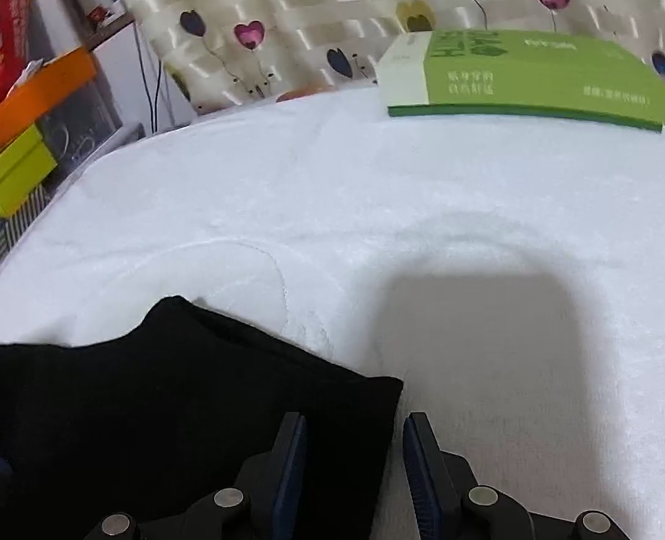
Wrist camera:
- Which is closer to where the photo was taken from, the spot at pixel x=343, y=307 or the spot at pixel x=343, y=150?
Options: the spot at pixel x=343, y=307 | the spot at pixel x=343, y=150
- the spot at pixel x=343, y=307
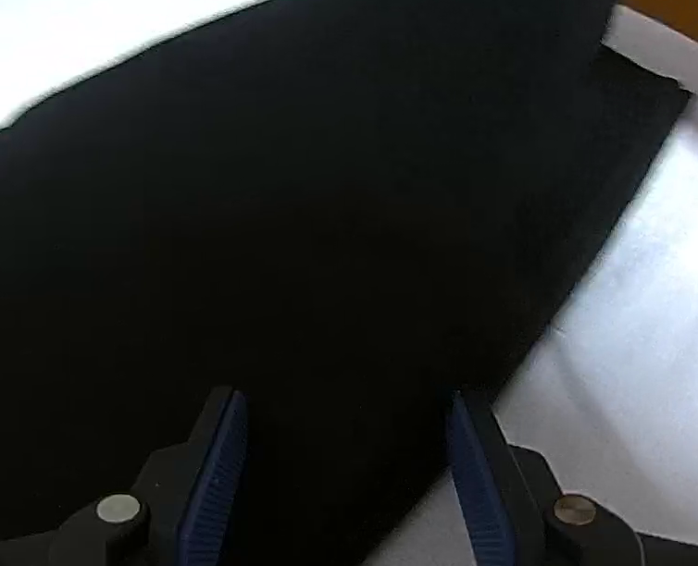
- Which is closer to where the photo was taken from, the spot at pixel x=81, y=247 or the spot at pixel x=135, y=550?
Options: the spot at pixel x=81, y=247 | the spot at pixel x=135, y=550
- the spot at pixel x=135, y=550
